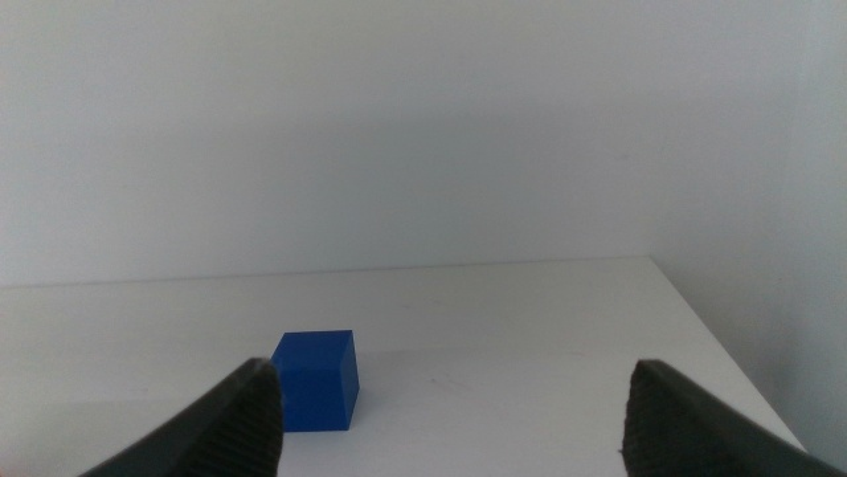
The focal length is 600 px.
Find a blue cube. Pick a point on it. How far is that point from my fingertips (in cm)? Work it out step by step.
Where the fingertips would meet: at (451, 403), depth ≈ 11.9 cm
Blue cube: at (318, 379), depth ≈ 39.5 cm
Ahead = object depth − fingertip depth = 39.5 − 11.9 = 27.6 cm
Right of the fingertips ≈ -7.1 cm
Down from the fingertips ≈ 5.9 cm
Straight-line distance = √(ahead² + right² + down²) = √(27.6² + (-7.1)² + 5.9²) = 29.1 cm
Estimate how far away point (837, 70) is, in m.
0.532
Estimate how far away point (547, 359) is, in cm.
48.0
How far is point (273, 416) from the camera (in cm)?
11.2
